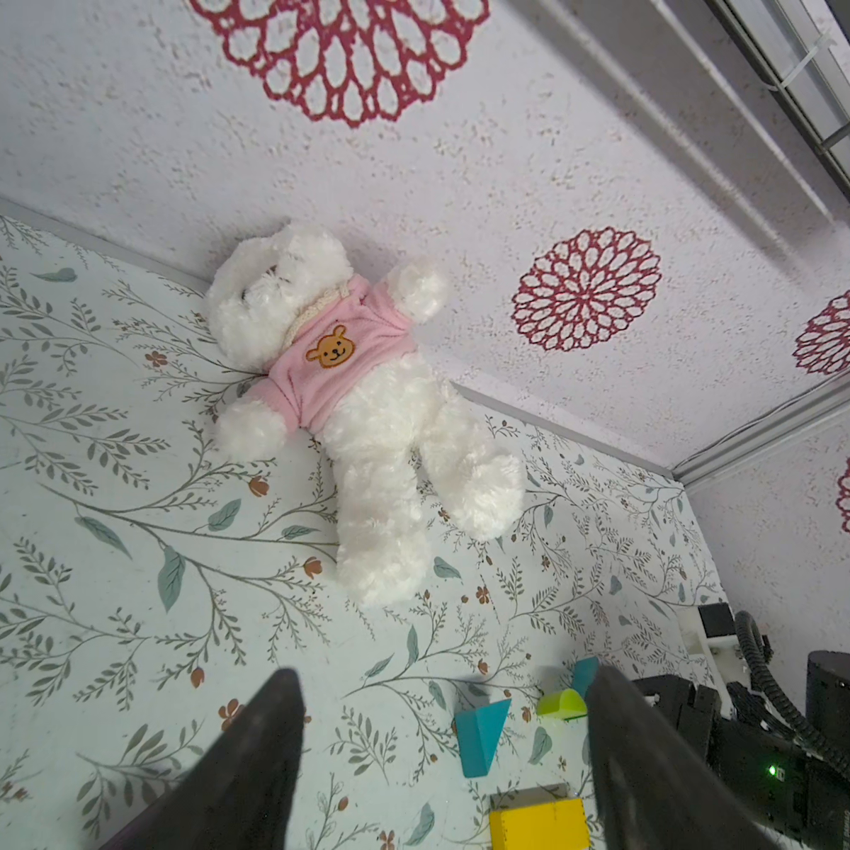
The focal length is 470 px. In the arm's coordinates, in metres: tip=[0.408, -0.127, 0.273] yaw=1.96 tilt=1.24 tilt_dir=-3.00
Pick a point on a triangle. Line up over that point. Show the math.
Triangle: pixel (479, 721)
Spot straight below the gripper: (178, 787)
Offset right in the image: about 0.190 m
Offset up in the image: about 0.043 m
Image right, in the arm's axes = (cos(yaw), sin(yaw)) = (cos(1.96), sin(1.96)) = (-0.379, 0.925)
Image up, in the arm's axes = (-sin(yaw), cos(yaw)) = (-0.925, -0.379)
Move = offset right * image right + offset up * image up = 0.190 * (-0.379, 0.925) + 0.043 * (-0.925, -0.379) = (-0.112, 0.159) m
Goal = tip + move = (0.408, -0.127) + (-0.112, 0.159) = (0.296, 0.032) m
Distance to move = sqrt((-0.112)^2 + 0.159^2) = 0.194 m
Lined up already (within 0.02 m)? 0.194 >= 0.02, so no
